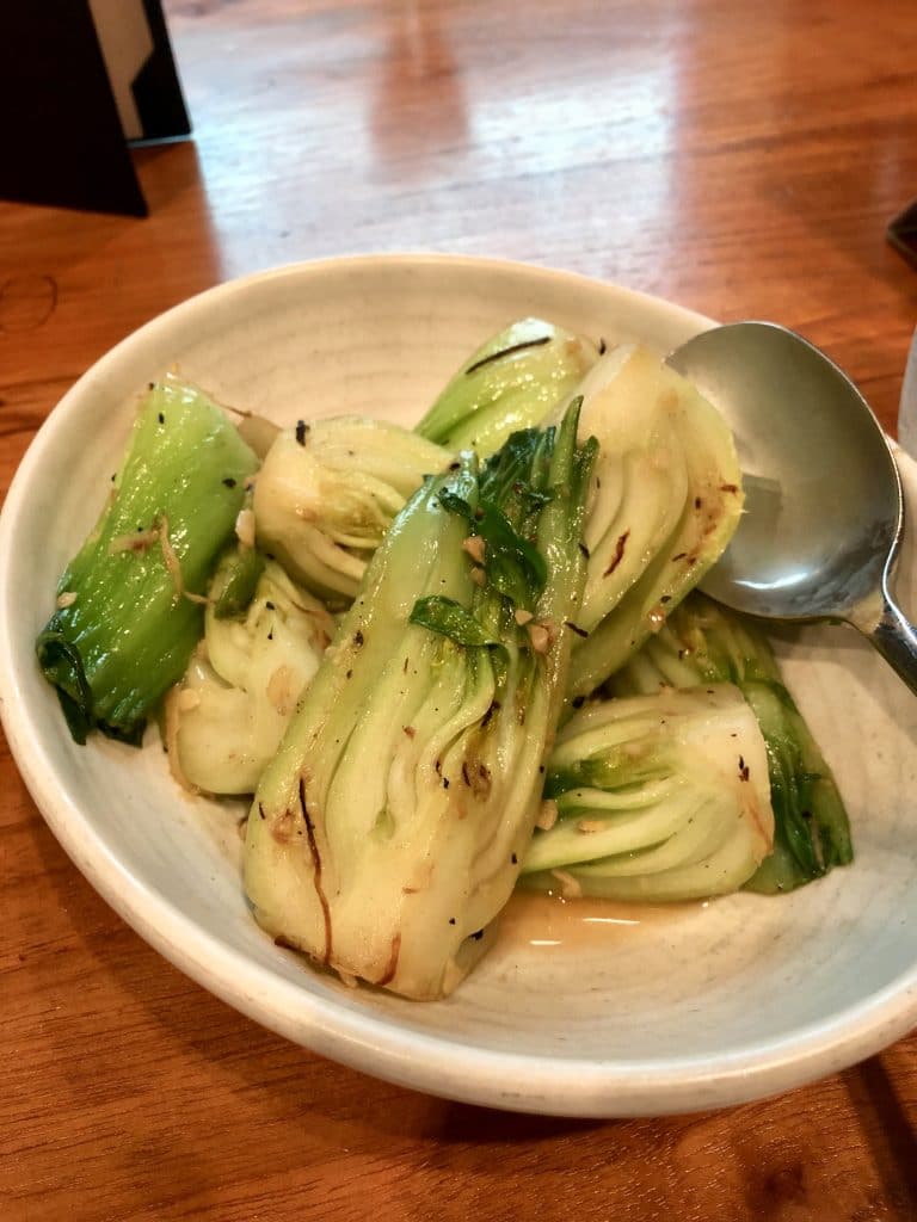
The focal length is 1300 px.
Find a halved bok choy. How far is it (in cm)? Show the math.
Location: (430, 728)
Edges: (343, 973), (572, 411)
Span in the image = sqrt((572 - 343)^2 + (973 - 411)^2) = 607 px
True span: about 11.5 cm
Distance from the camera = focal length * true span / span in the image = 1300 * 11.5 / 607 = 24.6 cm
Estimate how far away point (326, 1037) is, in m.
0.212
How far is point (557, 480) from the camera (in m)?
0.269
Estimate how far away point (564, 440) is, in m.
0.272
